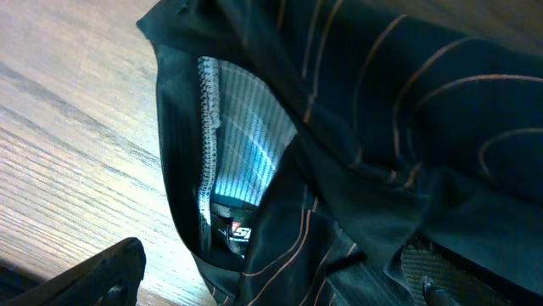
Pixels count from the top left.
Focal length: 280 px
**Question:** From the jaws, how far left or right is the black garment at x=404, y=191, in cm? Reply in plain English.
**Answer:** Measured left/right from the fingertips, the black garment at x=404, y=191 sits 4.8 cm right.

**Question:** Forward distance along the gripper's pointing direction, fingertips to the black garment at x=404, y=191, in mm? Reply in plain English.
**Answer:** Projected onto the approach axis, the distance from the fingertips to the black garment at x=404, y=191 comes to 13 mm.

